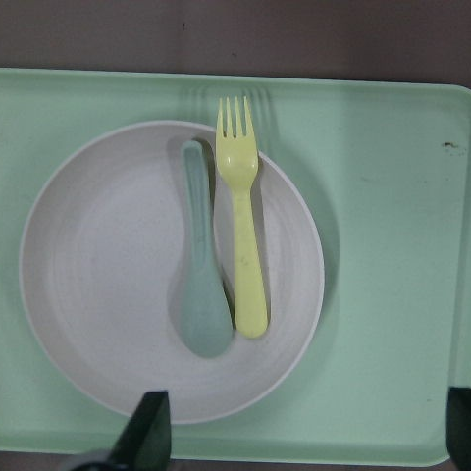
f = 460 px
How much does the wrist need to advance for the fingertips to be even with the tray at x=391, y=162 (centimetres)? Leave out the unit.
16.2
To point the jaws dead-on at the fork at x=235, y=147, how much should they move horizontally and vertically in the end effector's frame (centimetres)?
3.5 left, 9.9 up
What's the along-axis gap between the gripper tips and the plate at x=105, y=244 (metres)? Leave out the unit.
0.157
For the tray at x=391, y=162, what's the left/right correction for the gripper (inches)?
2.7 right
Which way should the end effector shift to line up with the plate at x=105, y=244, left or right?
left
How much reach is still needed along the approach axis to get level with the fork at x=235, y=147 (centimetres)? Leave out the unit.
12.8
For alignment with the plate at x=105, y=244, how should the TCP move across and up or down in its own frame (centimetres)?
12.8 left, 3.6 up
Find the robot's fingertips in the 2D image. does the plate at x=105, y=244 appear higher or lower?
higher
